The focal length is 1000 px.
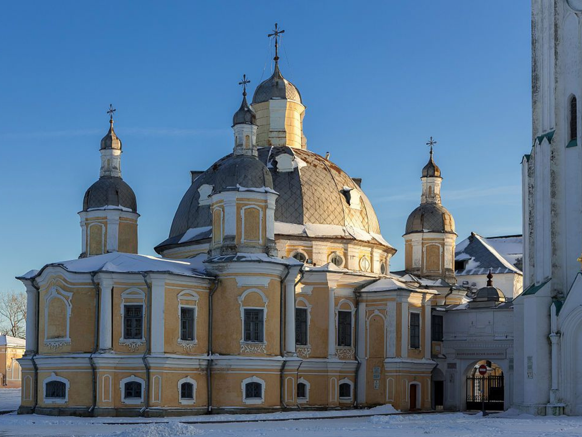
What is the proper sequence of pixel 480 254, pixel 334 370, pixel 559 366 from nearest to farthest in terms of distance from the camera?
pixel 559 366 < pixel 334 370 < pixel 480 254

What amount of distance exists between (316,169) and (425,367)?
1060cm

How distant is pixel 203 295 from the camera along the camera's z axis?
1515 inches

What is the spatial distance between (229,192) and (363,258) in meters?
9.91

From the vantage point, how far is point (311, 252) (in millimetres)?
45654

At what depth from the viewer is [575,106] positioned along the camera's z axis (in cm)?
3778

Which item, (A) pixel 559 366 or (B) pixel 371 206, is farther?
(B) pixel 371 206

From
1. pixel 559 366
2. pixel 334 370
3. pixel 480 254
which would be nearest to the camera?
pixel 559 366

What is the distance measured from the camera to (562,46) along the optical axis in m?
38.2

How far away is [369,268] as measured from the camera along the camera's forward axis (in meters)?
47.6

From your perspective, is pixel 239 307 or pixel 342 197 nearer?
pixel 239 307

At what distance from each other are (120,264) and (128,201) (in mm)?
8260

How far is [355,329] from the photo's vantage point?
45.3 metres

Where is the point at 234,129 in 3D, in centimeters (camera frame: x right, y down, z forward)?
(-236, -369, 4157)

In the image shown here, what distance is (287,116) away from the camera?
50.3 meters

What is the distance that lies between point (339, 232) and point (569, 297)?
13179 millimetres

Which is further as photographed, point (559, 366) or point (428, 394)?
point (428, 394)

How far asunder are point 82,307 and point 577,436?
19400mm

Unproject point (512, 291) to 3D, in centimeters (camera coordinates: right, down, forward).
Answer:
(1435, 471, 6483)

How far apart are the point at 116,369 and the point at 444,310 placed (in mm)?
18063

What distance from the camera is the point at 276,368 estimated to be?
39.0 meters

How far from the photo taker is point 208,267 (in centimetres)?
3898

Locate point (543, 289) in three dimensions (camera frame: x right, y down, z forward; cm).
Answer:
(927, 262, 3675)
